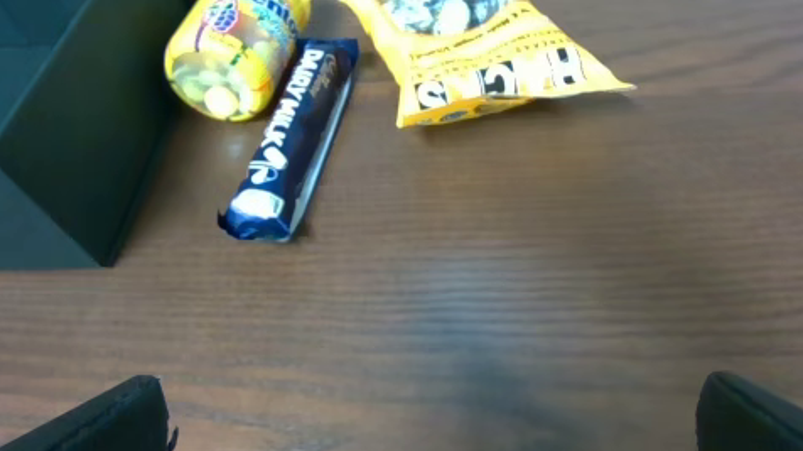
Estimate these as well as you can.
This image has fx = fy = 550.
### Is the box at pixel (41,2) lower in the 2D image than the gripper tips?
no

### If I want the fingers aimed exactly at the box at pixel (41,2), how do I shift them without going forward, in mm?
241 to the left, 52 up

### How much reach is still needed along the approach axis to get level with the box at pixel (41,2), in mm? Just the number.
290

